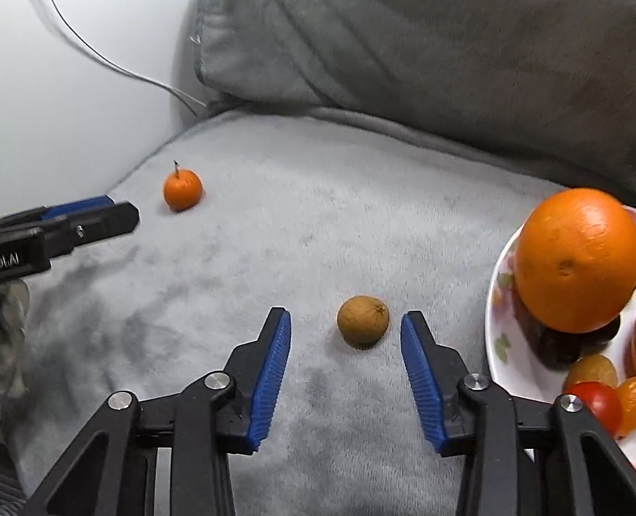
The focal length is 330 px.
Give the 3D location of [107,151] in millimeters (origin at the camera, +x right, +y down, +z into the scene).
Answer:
(-262, -125, 334)

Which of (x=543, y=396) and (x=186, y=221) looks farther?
(x=186, y=221)

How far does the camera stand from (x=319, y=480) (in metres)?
0.13

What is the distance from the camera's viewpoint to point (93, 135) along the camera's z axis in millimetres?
311

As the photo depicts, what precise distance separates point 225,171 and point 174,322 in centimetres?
16.8

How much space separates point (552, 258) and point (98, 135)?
43.8cm

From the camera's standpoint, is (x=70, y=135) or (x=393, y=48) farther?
(x=70, y=135)

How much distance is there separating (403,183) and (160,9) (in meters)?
0.37

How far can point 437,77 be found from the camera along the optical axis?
21.9cm

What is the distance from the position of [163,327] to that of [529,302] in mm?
210

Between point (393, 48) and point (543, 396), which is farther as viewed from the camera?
point (393, 48)

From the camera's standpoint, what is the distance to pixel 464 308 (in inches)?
6.64

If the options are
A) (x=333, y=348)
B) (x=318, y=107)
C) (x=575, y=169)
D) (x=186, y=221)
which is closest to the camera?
(x=333, y=348)

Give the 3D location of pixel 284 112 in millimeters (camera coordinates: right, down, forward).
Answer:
(-41, -171, 362)

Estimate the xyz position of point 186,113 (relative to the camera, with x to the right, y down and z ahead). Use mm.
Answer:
(-186, -196, 402)

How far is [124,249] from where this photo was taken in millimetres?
266

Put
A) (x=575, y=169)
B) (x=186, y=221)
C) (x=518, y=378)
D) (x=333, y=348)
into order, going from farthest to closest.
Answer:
(x=186, y=221), (x=575, y=169), (x=333, y=348), (x=518, y=378)

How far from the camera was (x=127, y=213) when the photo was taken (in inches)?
6.61

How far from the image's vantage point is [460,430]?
6.5 centimetres

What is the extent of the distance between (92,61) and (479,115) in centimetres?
41.0

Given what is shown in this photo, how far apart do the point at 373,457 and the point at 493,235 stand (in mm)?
153

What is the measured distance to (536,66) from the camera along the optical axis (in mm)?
159

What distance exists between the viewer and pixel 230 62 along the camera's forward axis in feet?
1.08
